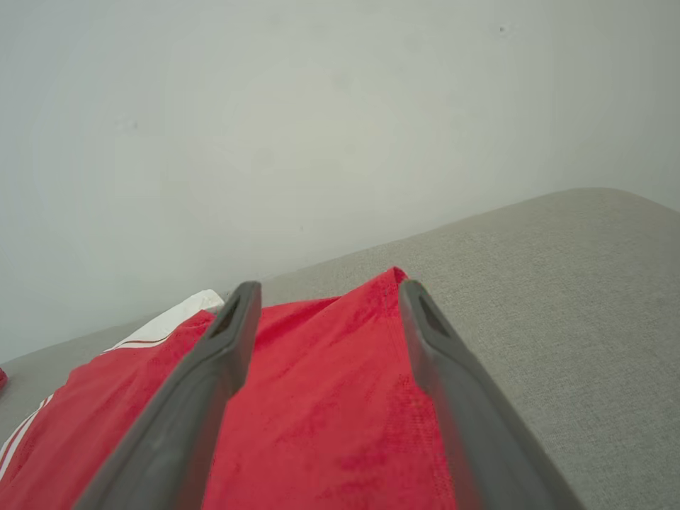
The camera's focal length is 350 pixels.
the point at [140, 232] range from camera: 60 centimeters.
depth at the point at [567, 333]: 26 centimeters.
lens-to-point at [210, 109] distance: 52 centimeters.
